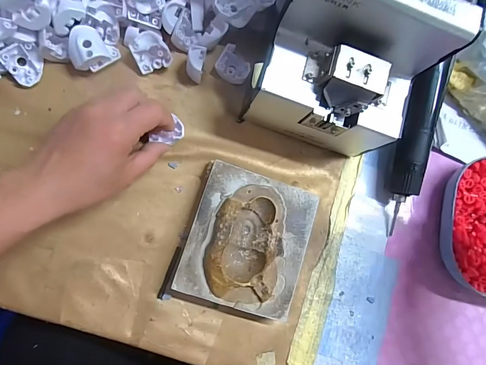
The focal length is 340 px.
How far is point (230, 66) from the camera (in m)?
0.33
